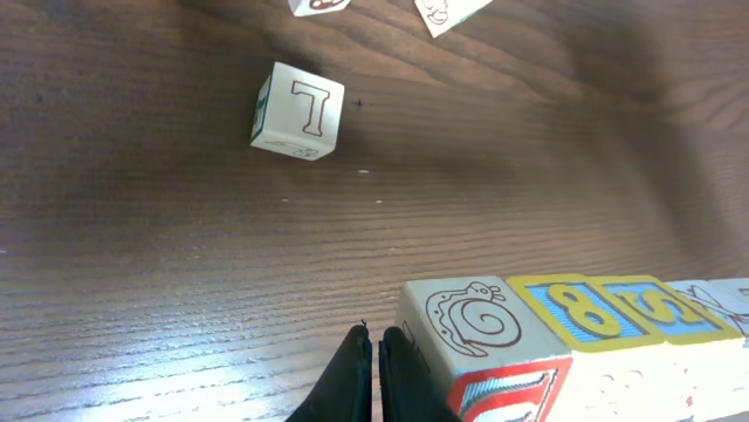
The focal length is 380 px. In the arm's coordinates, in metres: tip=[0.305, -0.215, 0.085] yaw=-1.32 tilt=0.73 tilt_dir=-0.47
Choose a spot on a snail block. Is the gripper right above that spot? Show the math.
Snail block: at (474, 322)
Spot straight below the gripper: (373, 346)
Gap right in the picture ≈ 0.012 m
Gap up in the picture ≈ 0.009 m
Picture right, in the arm's axes = (cos(yaw), sin(yaw)) = (cos(-1.32), sin(-1.32)) = (0.248, -0.969)
Picture up, in the arm's axes = (-sin(yaw), cos(yaw)) = (0.969, 0.248)
Move = gap right × picture right + gap up × picture up = 0.012 × (0.248, -0.969) + 0.009 × (0.969, 0.248) = (0.012, -0.009) m
New position = tip + move = (0.305, -0.215) + (0.012, -0.009) = (0.317, -0.224) m
Distance to move = √(0.012² + (-0.009)²) = 0.015 m
Lined up (within 0.02 m)? 0.015 < 0.02, so yes
